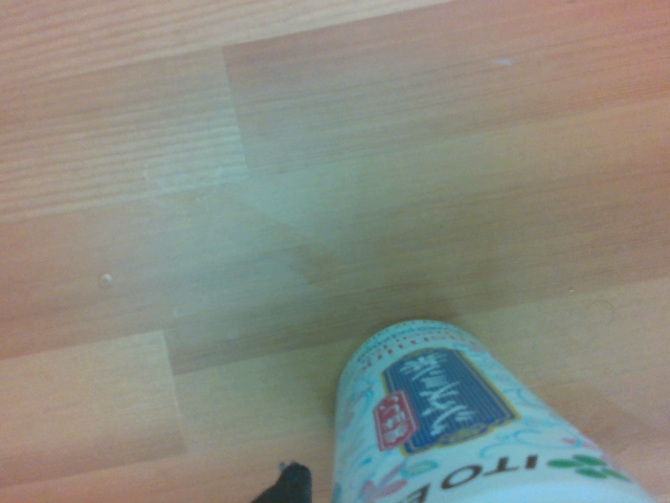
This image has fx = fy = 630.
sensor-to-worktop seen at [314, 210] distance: 21.1 centimetres
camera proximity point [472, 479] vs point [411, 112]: point [472, 479]
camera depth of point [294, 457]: 21.6 centimetres
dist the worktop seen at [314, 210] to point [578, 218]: 8.8 centimetres
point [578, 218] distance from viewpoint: 21.2 centimetres
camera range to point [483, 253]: 21.2 centimetres
